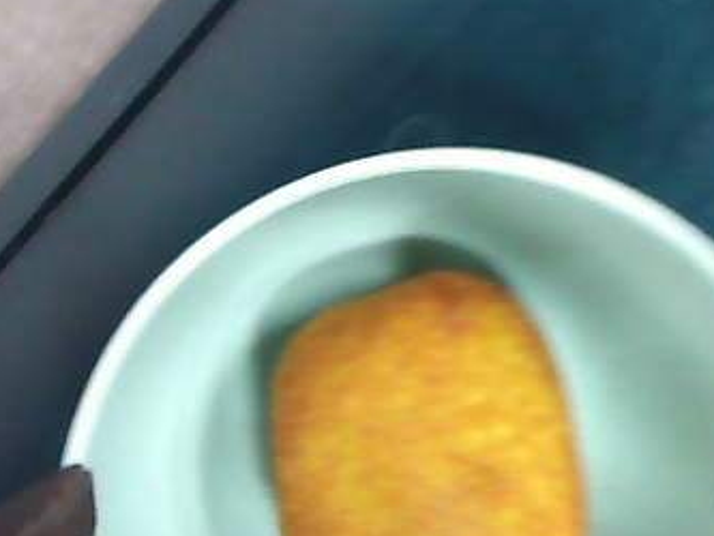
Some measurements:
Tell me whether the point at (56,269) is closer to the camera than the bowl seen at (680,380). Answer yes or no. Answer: No
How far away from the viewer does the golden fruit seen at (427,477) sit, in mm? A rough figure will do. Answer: 161
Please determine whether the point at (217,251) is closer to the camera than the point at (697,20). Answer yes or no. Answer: Yes
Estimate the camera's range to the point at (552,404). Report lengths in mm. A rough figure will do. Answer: 169
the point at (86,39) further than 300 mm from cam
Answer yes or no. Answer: No
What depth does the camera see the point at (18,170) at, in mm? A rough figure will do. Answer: 221
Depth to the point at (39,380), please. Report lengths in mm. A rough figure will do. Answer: 220
